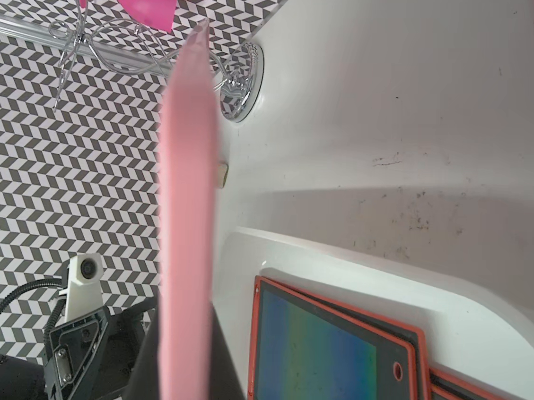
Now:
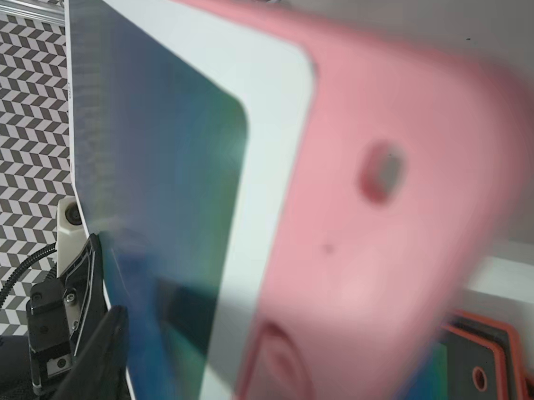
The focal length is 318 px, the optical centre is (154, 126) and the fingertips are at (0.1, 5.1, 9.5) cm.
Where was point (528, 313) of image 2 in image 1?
[432, 318]
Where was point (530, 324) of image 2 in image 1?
[435, 327]
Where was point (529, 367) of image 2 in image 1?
[434, 361]
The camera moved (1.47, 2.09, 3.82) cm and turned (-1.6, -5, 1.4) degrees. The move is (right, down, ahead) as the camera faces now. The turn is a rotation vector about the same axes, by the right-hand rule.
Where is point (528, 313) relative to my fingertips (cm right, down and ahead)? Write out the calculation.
In image 1: (432, 318)
Lens distortion: small
With the camera's turn undone = (432, 318) rotated by (1.6, 5, -1.4) degrees = (485, 314)
Disparity in x = 485 - 528 = -43 px
Pixels from centre = 485 - 154 = 331 px
Depth = (focal length * move right - pixels from centre * move ahead) / disparity = (318 * 1.47 - 331 * 3.82) / (-43) = (467.46 - 1264.42) / (-43) = -796.96 / (-43) = 18.5 cm
Right of the camera ~ 21.8 cm
Down from the camera ~ 10.3 cm
Offset = (right, down, depth) - fingertips = (21.8, 10.3, 18.5) - (0.1, 5.1, 9.5) = (21.7, 5.2, 9.0) cm
Is that point where the fingertips would close? no
